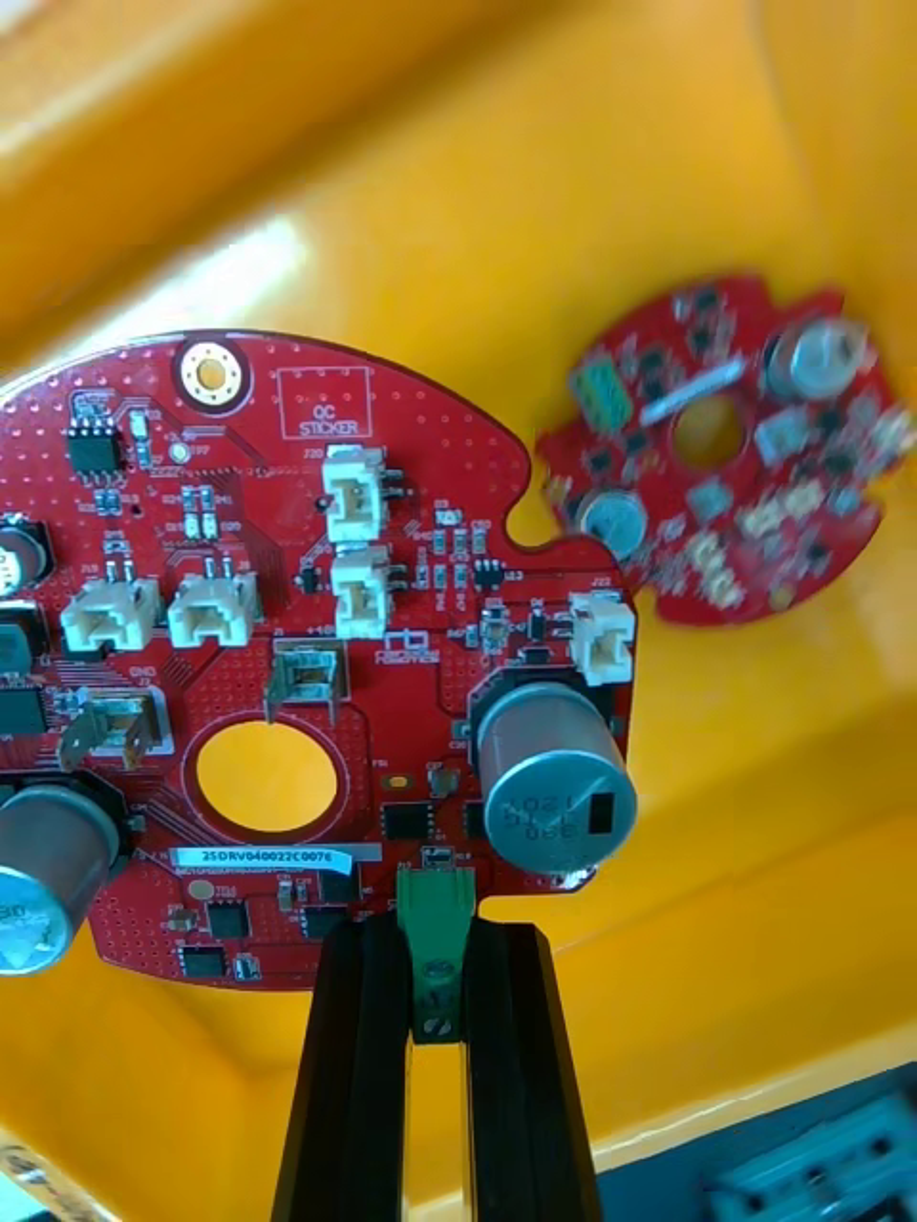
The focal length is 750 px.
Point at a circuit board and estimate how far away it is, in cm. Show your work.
Position in the image: (791, 503)
Opposite edges: (636, 312), (820, 588)
Size in pixels = √((820 - 636)² + (588 - 312)²) = 332 px
True size ≈ 9.0 cm
Distance from the camera = focal length · true size / size in pixels = 750 · 9.0 / 332 = 20.3 cm
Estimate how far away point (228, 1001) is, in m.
0.286
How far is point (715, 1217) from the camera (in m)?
0.335
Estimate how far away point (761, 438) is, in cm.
19.5
